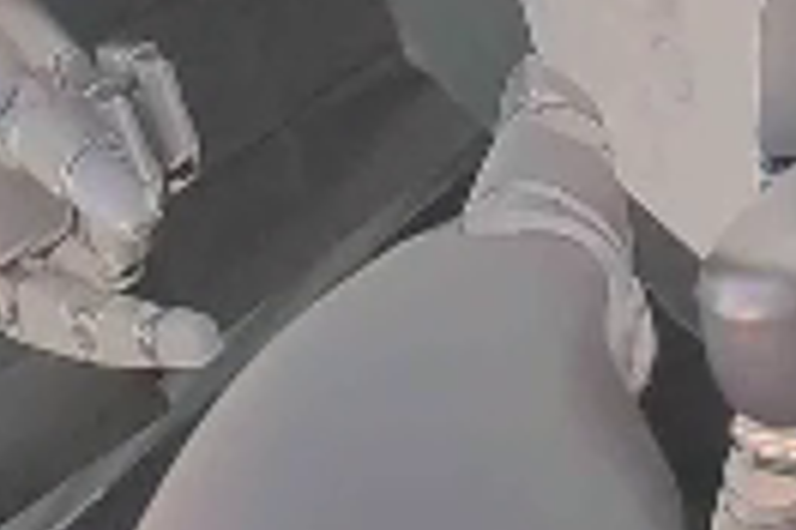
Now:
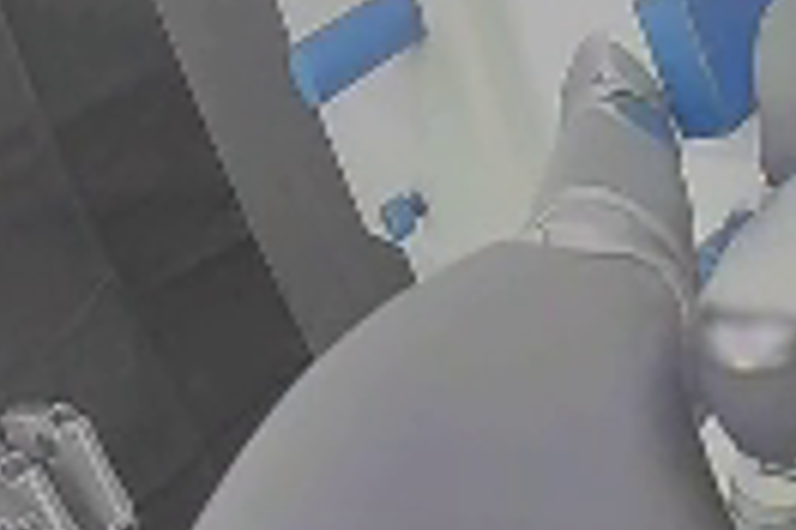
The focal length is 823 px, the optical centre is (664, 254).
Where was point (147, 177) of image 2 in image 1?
out of view
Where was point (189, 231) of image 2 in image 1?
out of view
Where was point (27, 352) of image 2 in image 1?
out of view
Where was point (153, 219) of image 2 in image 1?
out of view
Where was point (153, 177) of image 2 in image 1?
out of view
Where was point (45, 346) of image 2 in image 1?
out of view
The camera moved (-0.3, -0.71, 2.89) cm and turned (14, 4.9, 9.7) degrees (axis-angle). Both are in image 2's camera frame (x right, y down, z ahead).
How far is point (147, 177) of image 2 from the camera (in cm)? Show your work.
Match in image 1: out of view, so can't triangulate
Depth ≈ 100.9 cm
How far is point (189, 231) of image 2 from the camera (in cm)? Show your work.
Match in image 1: out of view, so can't triangulate
Depth ≈ 108.4 cm
